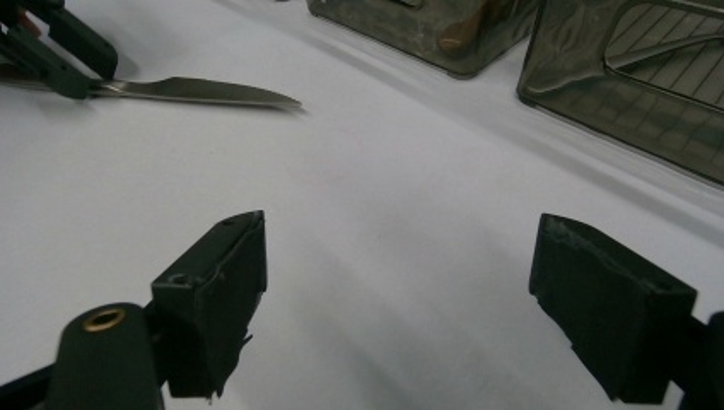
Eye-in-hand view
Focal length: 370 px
Question: Please tell me the depth of the spot at 514,123 as seen from the camera.
Options: 12.2 in | 2.8 in | 4.6 in | 7.5 in
Answer: 7.5 in

Question: Distance from camera to the spot at 564,339: does it exceed 12 in?
Options: Yes | No
Answer: No

Question: Determine whether the spot at 484,212 is located at a distance greater than 3 in from the camera.
Options: Yes | No
Answer: Yes

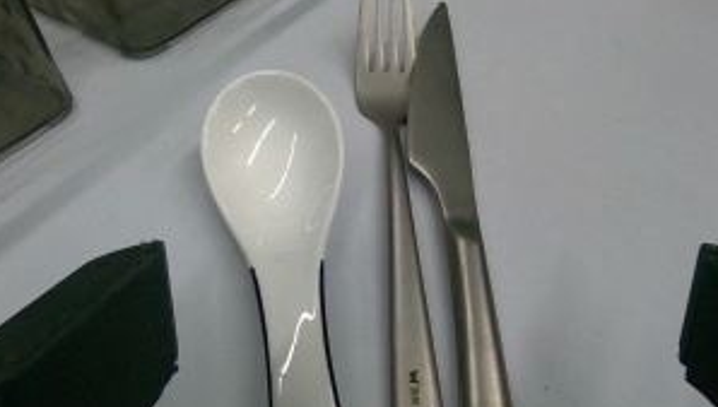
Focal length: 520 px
Question: Please tell me the depth of the spot at 167,42 as seen from the camera.
Options: 8.4 in | 18.3 in | 40.1 in
Answer: 8.4 in

Question: Distance from camera to the spot at 210,314: does it exceed 7.6 in?
Options: No | Yes
Answer: No

Question: Determine whether the spot at 567,56 is located at a distance greater than 10 in from the camera.
Options: Yes | No
Answer: No

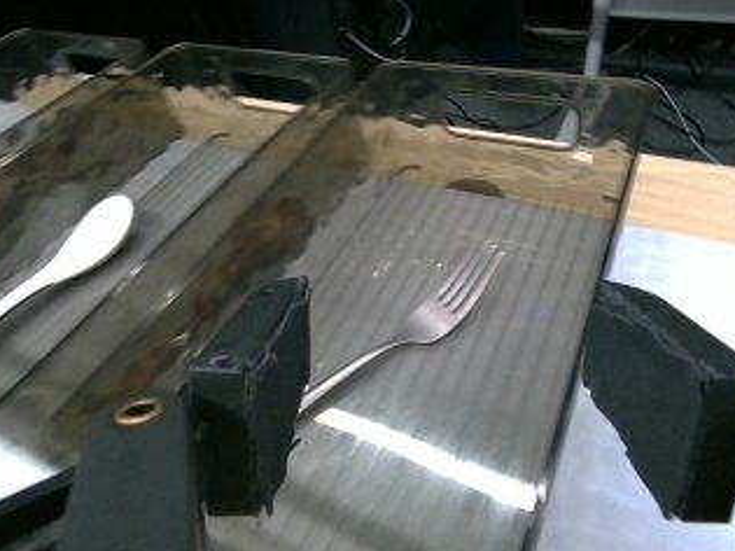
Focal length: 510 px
Question: Please tell me the depth of the spot at 24,456 as seen from the camera.
Options: 23.9 in | 15.5 in | 36.9 in | 10.1 in
Answer: 10.1 in

Question: Distance from camera to the spot at 439,409: does it exceed 5.4 in?
Options: No | Yes
Answer: Yes

Question: Determine whether the spot at 670,71 is located at a distance greater than 26 in from the camera.
Options: No | Yes
Answer: Yes

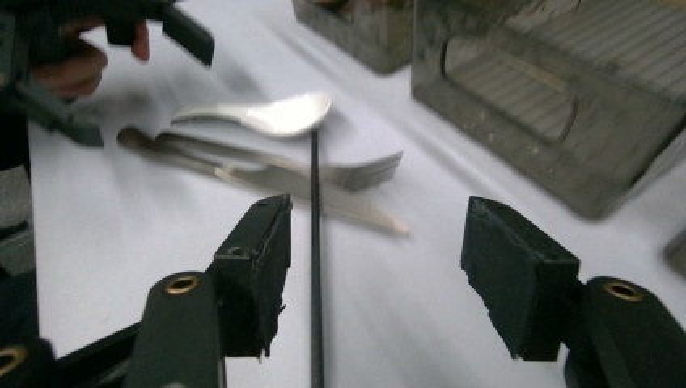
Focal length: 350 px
Question: Please tell me the depth of the spot at 444,118 as seen from the camera.
Options: 3.5 in | 9.5 in | 5.8 in
Answer: 9.5 in

Question: Distance from camera to the spot at 271,328: does it exceed 1 in?
Options: No | Yes
Answer: Yes

Question: Determine whether the spot at 215,133 is located at a distance greater than 7 in from the camera.
Options: No | Yes
Answer: Yes

